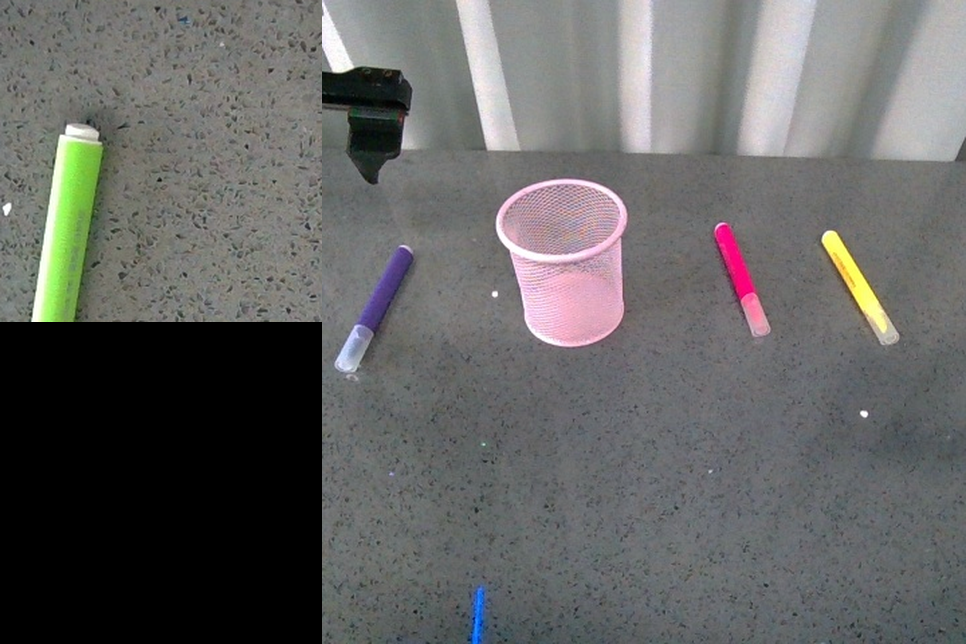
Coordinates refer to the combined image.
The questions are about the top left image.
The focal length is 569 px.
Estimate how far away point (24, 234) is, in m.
0.207
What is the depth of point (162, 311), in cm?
20.3
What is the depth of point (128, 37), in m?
0.198
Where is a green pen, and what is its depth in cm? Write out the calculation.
Position in the image: (65, 257)
Edge pixels: (42, 247), (85, 254)
Size in pixels = sqrt((85 - 42)^2 + (254 - 247)^2) = 44 px
Actual size ≈ 1.4 cm
Depth = focal length * actual size / size in pixels = 569 * 1.4 / 44 = 18.1 cm
